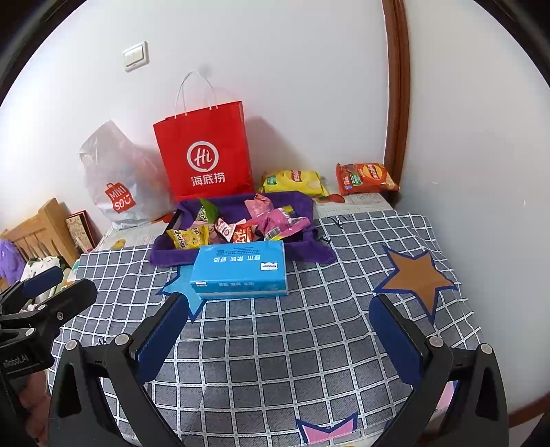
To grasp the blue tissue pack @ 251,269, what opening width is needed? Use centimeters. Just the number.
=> 9.3
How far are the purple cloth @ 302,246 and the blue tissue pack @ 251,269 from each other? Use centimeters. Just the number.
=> 11.3
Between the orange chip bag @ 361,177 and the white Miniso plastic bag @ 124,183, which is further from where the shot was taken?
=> orange chip bag
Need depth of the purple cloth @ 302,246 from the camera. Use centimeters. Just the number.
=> 38.7
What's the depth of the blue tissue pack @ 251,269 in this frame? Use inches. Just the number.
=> 12.6
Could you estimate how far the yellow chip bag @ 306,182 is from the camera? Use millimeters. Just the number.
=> 578
